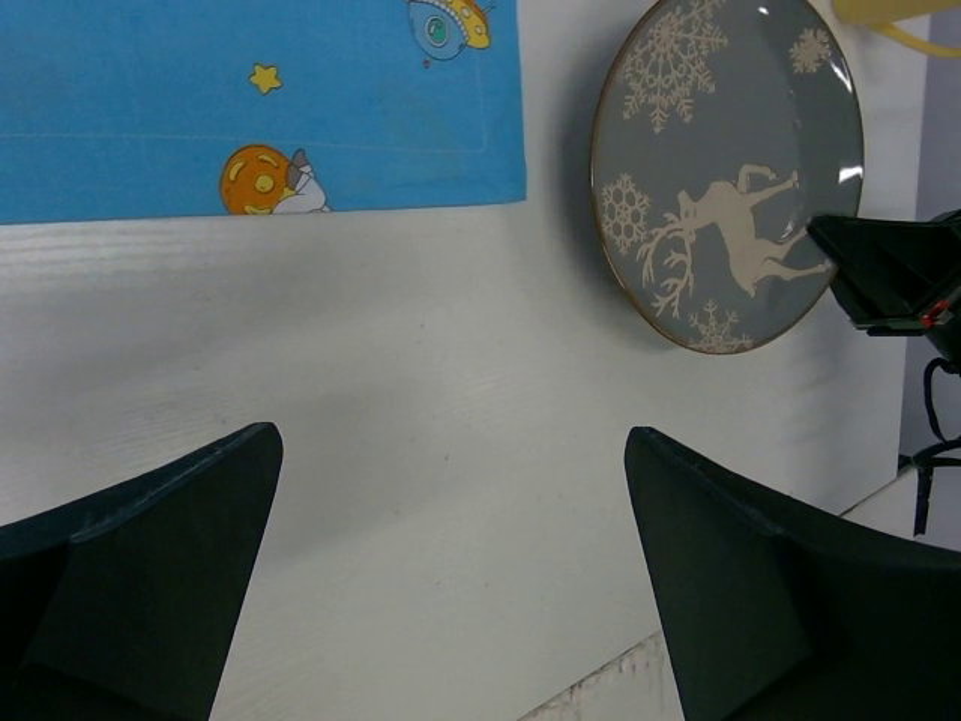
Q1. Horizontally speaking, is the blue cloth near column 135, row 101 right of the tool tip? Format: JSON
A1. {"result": false}

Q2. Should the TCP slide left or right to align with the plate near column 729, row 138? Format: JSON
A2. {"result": "right"}

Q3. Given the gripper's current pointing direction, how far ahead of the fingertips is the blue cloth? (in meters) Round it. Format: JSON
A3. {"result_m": 0.13}

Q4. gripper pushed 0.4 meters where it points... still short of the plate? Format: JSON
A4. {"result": false}

